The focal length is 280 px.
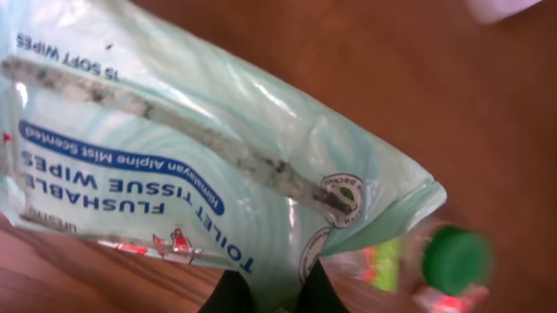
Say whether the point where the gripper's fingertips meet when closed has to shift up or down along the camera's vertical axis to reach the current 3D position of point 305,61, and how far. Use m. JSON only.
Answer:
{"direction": "up", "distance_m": 0.133}

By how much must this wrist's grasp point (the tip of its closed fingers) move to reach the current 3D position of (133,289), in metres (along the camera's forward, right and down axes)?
(0.161, -0.132, 0.087)

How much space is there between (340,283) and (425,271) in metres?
0.092

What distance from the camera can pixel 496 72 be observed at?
379 millimetres

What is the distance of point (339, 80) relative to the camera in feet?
1.001

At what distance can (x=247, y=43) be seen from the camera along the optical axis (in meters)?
0.270

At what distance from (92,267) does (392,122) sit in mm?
339

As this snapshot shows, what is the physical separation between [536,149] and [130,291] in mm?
562

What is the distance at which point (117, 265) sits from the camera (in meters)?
0.250

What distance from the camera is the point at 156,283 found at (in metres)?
0.262

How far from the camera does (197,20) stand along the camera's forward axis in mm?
254

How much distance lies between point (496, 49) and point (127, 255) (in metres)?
0.505

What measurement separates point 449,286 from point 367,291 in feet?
0.326

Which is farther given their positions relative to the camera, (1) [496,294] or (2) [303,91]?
(1) [496,294]

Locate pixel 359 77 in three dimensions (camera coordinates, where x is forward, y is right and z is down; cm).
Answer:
(31.3, 9.0, -8.8)

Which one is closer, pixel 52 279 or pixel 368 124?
pixel 52 279

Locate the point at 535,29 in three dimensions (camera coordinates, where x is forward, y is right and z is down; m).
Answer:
(0.395, 0.362, -0.181)

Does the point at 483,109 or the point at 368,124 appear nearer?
the point at 368,124

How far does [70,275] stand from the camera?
240 mm

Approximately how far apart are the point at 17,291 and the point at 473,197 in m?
0.508

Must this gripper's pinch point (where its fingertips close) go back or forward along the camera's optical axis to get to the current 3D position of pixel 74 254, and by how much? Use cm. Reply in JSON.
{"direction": "forward", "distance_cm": 14.3}

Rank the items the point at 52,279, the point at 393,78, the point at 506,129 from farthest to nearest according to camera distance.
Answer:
the point at 506,129
the point at 393,78
the point at 52,279

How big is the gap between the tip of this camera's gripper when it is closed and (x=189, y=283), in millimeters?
215

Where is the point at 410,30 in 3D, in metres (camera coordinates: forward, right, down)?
(0.329, 0.154, -0.149)

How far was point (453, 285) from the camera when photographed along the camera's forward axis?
269 millimetres

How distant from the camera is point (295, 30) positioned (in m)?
0.285

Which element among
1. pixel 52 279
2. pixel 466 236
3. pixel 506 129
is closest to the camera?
pixel 52 279
